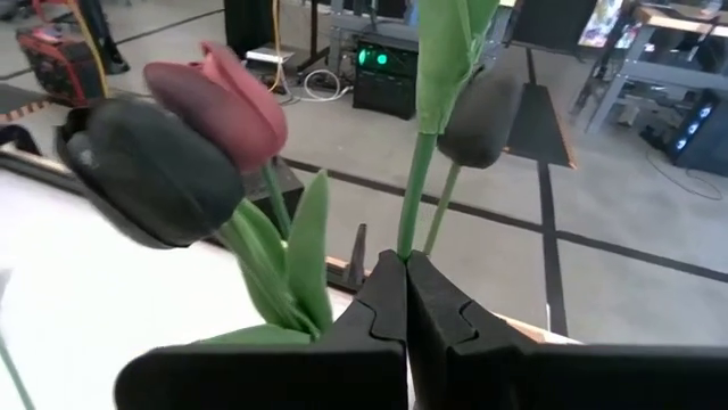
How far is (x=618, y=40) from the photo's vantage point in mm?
3266

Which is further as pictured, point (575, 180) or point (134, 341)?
point (575, 180)

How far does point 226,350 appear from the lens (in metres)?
0.034

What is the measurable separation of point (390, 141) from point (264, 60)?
56.48 inches

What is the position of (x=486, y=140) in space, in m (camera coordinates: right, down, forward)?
(0.052, -0.029, 0.161)

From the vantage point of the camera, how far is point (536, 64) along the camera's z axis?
4.554m

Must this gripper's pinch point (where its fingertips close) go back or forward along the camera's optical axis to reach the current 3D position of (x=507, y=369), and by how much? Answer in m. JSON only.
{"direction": "back", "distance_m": 0.068}

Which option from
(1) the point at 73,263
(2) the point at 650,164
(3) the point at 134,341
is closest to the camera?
(3) the point at 134,341

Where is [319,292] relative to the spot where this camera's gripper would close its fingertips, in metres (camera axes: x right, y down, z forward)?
(-0.033, 0.020, 0.060)

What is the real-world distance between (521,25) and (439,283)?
5291 millimetres

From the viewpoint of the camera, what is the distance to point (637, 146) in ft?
10.229

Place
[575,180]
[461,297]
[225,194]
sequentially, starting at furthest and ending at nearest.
1. [575,180]
2. [225,194]
3. [461,297]

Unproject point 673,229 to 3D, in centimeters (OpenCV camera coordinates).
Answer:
(186.6, 13.3, 221.5)

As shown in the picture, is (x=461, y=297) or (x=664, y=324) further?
(x=664, y=324)

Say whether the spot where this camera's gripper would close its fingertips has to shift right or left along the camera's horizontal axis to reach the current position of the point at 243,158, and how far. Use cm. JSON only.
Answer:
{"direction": "left", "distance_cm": 5.3}

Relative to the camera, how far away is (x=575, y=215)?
2.215 metres

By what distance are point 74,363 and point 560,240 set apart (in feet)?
7.023

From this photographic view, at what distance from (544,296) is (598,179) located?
1372 millimetres

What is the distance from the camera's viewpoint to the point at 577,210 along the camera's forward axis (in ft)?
7.456

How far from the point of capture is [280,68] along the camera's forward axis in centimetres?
308.3

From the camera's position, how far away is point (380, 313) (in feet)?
0.222

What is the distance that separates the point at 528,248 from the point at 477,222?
0.298 meters

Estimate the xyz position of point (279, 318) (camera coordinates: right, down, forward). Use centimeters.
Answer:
(-4.2, 5.2, 17.3)

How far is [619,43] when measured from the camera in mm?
3283

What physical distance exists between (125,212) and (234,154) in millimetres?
38

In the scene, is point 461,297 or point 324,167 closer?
point 461,297

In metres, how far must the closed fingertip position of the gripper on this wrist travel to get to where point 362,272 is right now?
0.345
